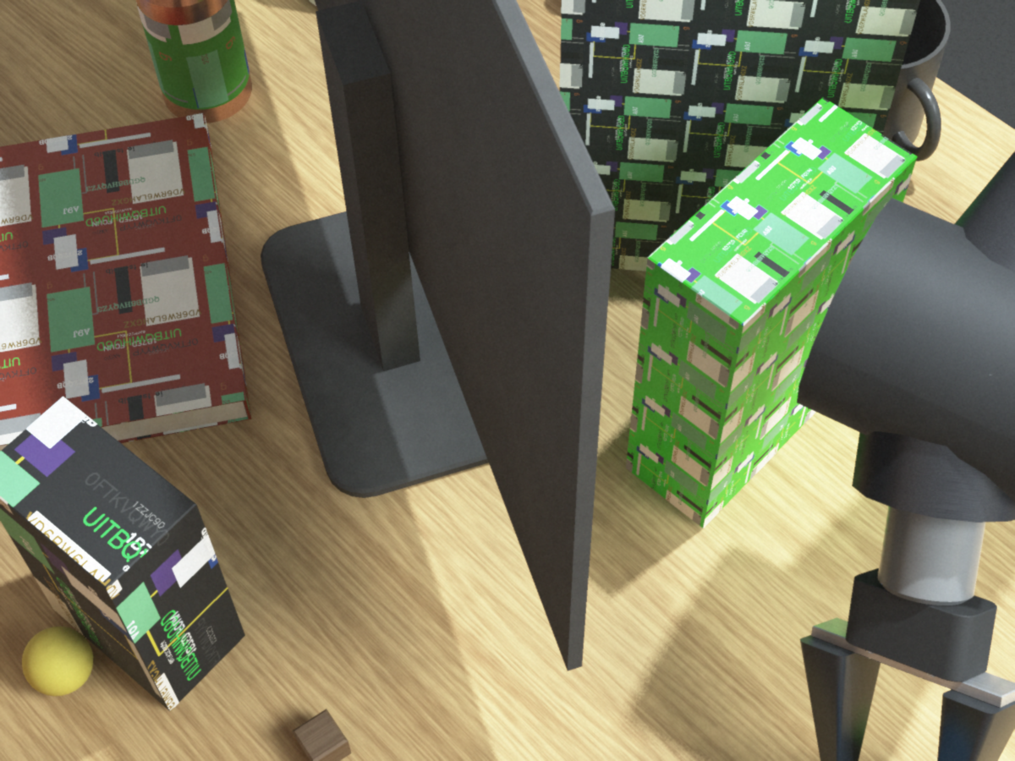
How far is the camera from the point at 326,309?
1075 mm

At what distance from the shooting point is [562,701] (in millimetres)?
936

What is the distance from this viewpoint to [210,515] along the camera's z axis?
1.00m

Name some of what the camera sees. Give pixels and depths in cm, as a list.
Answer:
- block (321,739): 90.1 cm
- monitor (489,265): 70.8 cm

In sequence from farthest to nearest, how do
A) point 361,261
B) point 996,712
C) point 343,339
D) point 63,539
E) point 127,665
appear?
point 343,339 > point 361,261 > point 127,665 > point 63,539 > point 996,712

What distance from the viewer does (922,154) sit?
1102 mm

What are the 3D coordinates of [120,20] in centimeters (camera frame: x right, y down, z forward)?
(-29.6, -27.6, 123.4)

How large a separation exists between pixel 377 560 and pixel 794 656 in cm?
25.7

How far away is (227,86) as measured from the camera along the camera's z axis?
3.794 feet

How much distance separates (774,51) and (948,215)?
0.895ft

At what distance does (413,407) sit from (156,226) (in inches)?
8.87

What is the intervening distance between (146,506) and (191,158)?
1.252ft

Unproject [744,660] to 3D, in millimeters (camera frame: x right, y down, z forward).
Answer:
(140, 165, 948)

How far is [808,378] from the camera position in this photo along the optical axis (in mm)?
743

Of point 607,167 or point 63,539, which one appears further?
point 607,167

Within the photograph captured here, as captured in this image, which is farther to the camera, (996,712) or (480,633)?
(480,633)

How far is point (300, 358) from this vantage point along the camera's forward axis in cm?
105.4

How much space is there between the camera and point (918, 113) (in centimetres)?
112.6
